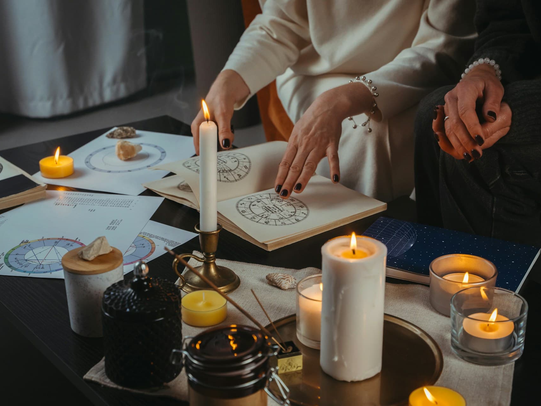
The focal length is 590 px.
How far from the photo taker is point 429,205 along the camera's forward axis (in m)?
1.33

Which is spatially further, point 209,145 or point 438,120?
point 438,120

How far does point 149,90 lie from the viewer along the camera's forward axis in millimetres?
3249

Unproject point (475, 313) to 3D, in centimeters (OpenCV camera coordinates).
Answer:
(23, 12, 66)

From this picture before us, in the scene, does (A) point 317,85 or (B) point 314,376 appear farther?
(A) point 317,85

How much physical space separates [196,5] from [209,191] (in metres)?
2.17

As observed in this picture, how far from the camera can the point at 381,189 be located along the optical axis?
4.83 ft

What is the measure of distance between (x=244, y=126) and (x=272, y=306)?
237 cm

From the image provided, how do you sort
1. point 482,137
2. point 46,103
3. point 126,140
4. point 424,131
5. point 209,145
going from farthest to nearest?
1. point 46,103
2. point 126,140
3. point 424,131
4. point 482,137
5. point 209,145

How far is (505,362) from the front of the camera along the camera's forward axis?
2.04 feet

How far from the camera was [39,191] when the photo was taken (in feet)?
3.61

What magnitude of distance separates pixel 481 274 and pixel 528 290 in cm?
10

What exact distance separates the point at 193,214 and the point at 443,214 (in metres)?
0.51

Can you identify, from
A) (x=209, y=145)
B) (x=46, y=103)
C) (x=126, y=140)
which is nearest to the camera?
(x=209, y=145)

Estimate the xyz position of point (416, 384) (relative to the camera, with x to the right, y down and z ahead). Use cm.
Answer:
(15, 18, 59)

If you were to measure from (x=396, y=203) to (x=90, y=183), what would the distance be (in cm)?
77

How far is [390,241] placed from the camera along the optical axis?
88 cm

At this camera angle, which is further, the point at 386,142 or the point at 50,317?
the point at 386,142

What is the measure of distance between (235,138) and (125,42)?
80 centimetres

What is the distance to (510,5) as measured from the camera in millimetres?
1205

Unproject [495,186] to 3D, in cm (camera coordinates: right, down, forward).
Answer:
(42, -3, 109)

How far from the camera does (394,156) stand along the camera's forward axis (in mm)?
1468

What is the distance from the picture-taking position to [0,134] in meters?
2.81
